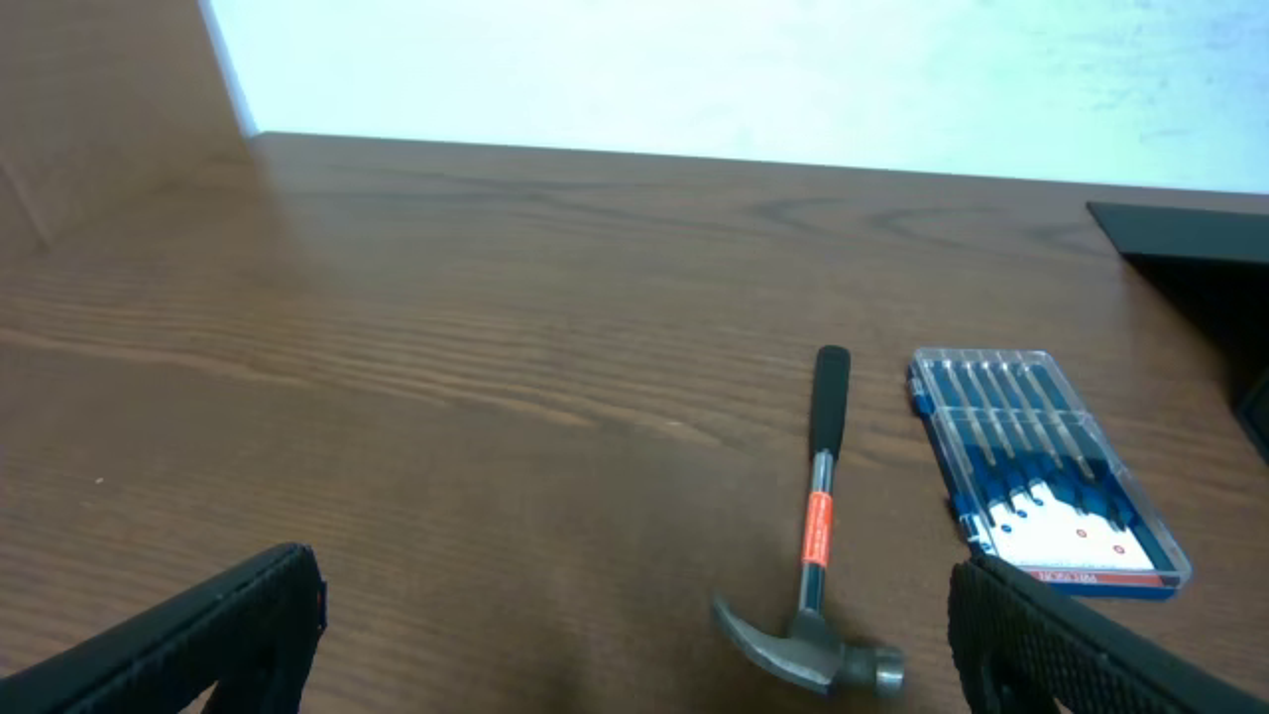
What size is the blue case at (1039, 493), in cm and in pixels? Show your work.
Real span ≈ 13.2 cm
Edges: (944, 350), (1108, 595)
Apparent span = √((1108 − 944)² + (595 − 350)²) = 295 px
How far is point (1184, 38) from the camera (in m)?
0.451
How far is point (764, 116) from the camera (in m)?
0.554
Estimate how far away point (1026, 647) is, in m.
0.077
